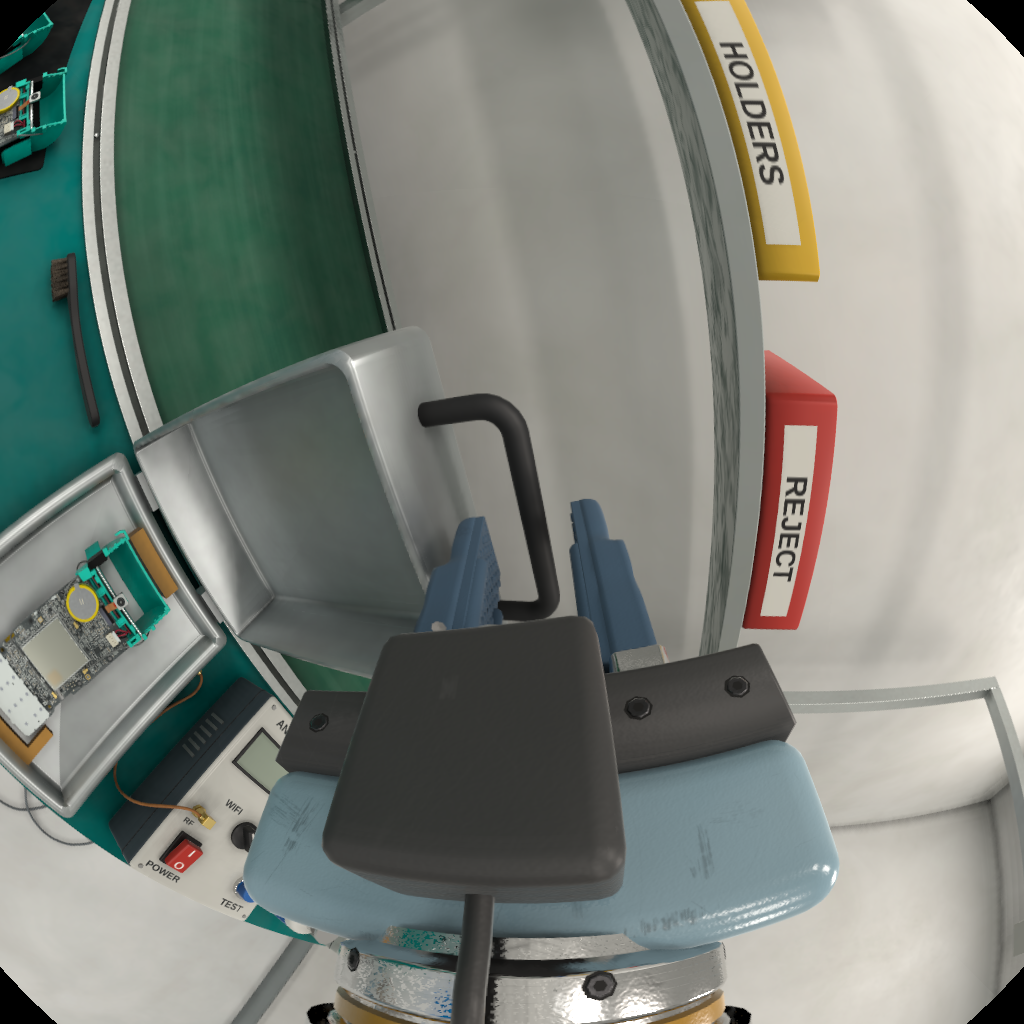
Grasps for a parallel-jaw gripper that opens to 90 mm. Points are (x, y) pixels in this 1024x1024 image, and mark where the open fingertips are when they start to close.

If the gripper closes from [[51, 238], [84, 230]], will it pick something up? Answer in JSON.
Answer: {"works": false, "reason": "misses"}

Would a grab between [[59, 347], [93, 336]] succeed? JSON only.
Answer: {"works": true}

